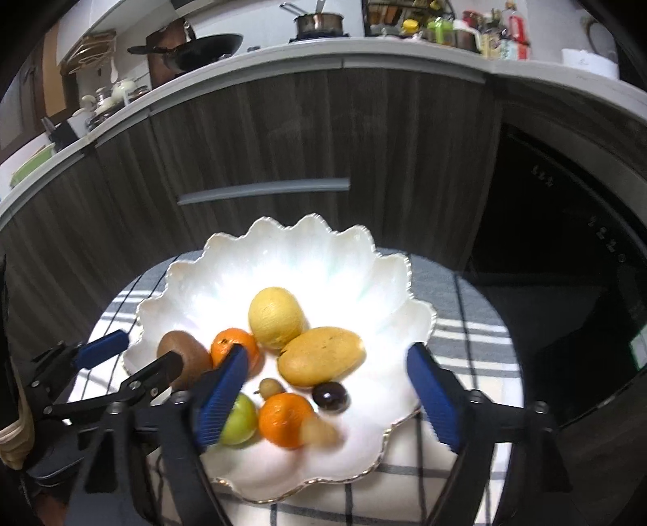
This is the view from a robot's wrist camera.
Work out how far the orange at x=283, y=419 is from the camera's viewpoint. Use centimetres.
Depth: 15.8 centimetres.
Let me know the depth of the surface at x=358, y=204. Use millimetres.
Roughly 701 millimetres.
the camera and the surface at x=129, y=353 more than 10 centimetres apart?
Yep.
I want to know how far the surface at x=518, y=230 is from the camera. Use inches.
That's 18.3 inches.
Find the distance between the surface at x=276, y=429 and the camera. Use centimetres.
Around 15.6 centimetres.
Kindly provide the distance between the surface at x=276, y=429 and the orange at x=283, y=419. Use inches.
It's about 0.4 inches.
